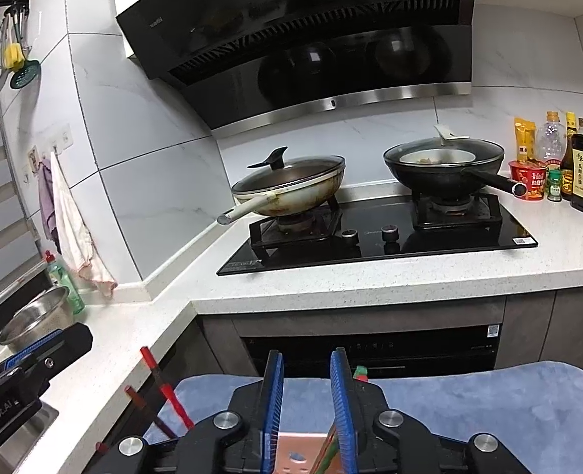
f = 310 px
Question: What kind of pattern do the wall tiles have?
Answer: The pale wall tiles have faint grey marble-like veins.

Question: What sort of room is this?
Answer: A kitchen.

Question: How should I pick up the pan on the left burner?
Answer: By its long side handle, keeping it level.

Question: What is the distance between the camera and the red chopsticks at (163, 388)? A rough figure will do.
Answer: ~237 mm

Question: Let me know the depth of the spot at (319, 463). A rough figure will do.
Answer: ~194 mm

